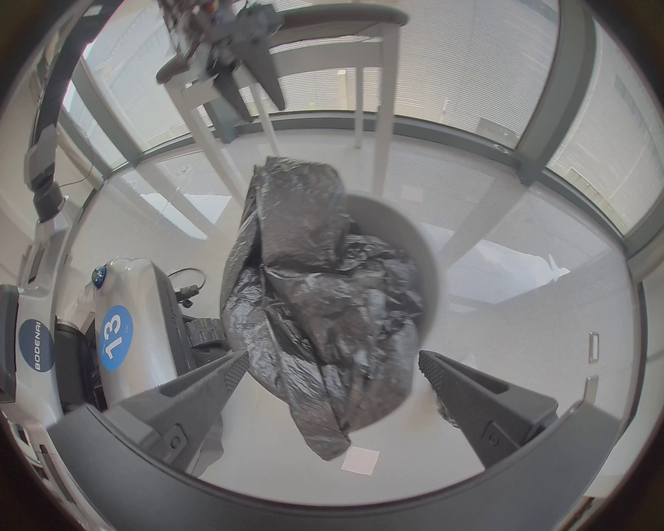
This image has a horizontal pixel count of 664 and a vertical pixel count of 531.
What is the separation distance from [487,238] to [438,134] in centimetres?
49.5

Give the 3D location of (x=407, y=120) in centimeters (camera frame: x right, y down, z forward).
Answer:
(32.8, -62.8, 60.2)

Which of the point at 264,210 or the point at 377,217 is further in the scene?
the point at 377,217

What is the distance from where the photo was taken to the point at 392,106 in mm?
218

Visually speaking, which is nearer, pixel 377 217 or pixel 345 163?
pixel 377 217

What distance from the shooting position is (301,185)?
0.510 feet

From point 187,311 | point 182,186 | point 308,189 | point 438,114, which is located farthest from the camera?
point 182,186

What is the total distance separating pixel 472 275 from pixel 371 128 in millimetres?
697

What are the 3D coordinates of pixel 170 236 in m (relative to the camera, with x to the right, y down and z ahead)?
(-0.625, -0.113, 0.544)

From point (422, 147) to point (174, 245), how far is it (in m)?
1.040

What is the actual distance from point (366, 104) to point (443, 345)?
94.7cm

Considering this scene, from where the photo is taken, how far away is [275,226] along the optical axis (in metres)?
0.155

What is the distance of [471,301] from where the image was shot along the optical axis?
35.3cm

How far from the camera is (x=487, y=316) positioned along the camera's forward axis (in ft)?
1.089

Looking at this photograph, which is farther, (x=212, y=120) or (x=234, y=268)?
(x=212, y=120)

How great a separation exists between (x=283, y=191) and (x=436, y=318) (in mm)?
182

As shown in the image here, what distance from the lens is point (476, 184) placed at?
50.4 centimetres

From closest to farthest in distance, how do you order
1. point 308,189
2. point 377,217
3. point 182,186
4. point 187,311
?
point 308,189, point 377,217, point 187,311, point 182,186

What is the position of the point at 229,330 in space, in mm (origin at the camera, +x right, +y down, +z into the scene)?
(-96, 61, 150)

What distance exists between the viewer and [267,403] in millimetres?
315

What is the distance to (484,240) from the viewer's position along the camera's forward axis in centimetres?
41.2

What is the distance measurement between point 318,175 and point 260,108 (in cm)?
59.8

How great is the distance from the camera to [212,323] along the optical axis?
0.307m
